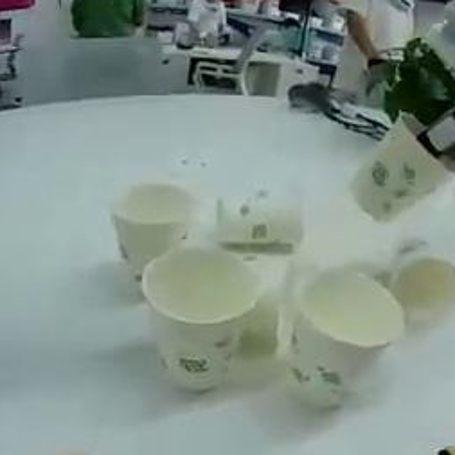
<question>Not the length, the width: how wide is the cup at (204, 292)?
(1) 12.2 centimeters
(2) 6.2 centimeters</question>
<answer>2</answer>
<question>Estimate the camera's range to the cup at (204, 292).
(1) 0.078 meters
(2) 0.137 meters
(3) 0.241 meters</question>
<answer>3</answer>
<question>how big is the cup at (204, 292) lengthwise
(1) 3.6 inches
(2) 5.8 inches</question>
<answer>1</answer>
